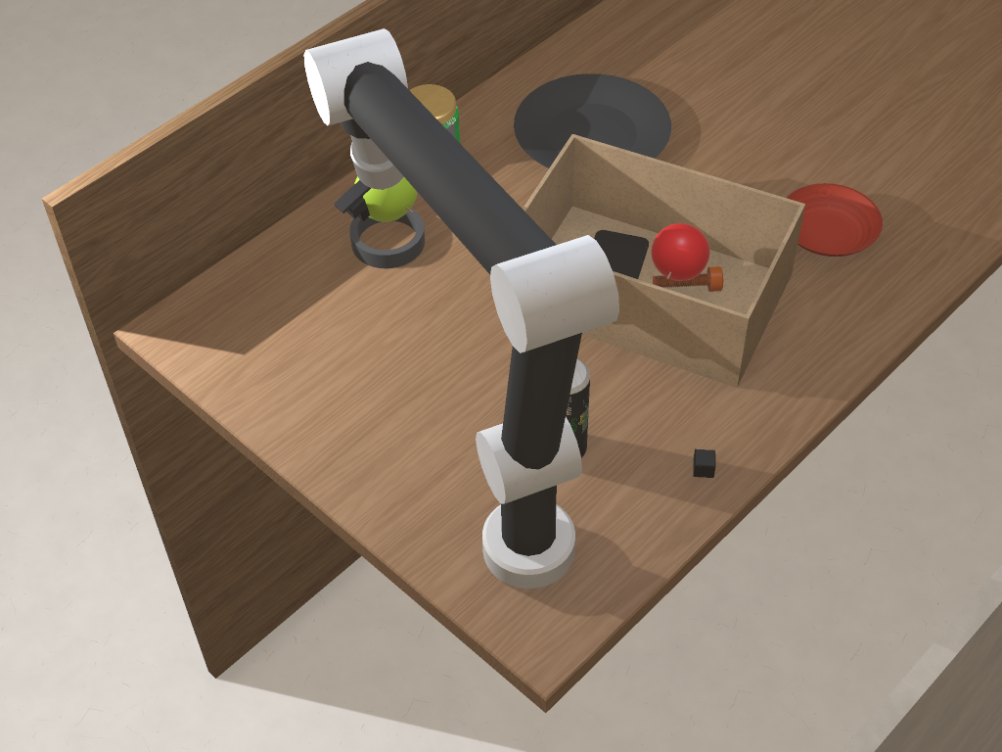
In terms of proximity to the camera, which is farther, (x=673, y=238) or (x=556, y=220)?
(x=556, y=220)

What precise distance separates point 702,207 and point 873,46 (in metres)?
0.495

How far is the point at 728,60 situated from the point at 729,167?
0.226m

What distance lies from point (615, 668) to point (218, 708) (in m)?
0.667

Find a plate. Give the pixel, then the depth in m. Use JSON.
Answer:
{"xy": [591, 117], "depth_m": 2.011}

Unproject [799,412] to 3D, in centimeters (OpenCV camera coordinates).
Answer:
(34.3, 4.2, 168.3)

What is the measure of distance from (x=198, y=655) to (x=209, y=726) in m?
0.136

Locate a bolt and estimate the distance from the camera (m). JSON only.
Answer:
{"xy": [702, 279], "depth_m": 1.789}

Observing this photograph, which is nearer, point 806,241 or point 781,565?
point 806,241

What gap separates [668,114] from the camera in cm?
198.9

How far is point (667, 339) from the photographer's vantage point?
1.700m

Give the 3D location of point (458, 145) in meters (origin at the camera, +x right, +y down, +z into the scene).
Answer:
(-0.038, -0.205, 1.304)

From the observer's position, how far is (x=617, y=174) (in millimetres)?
1825

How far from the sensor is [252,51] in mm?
3553

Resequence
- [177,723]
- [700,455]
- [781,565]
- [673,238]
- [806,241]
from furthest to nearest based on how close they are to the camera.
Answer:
[781,565]
[177,723]
[806,241]
[673,238]
[700,455]

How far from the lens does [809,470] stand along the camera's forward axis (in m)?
2.731

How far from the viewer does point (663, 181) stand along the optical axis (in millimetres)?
1798

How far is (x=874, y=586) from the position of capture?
8.433 ft

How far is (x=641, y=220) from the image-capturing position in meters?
1.864
